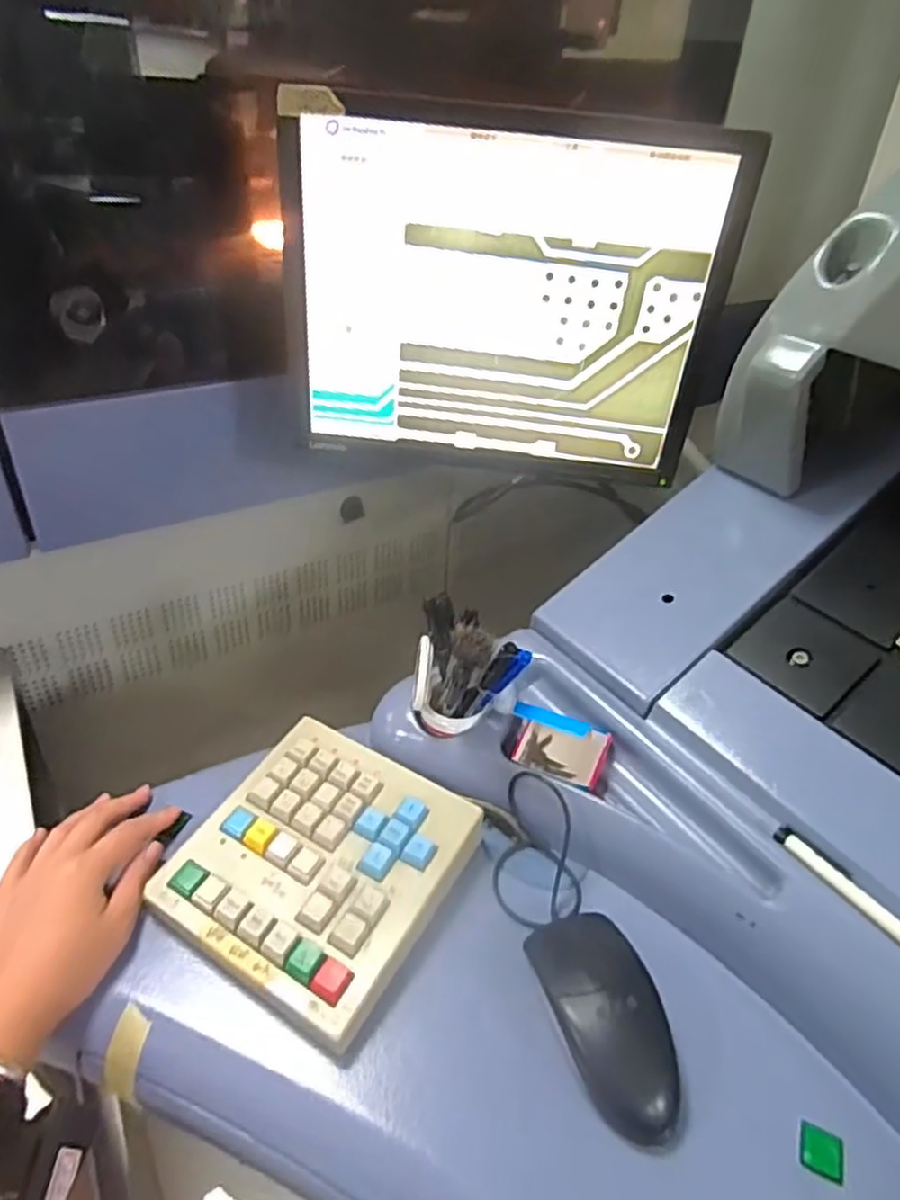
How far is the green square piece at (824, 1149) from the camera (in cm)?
36.3
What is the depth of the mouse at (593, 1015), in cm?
39.7
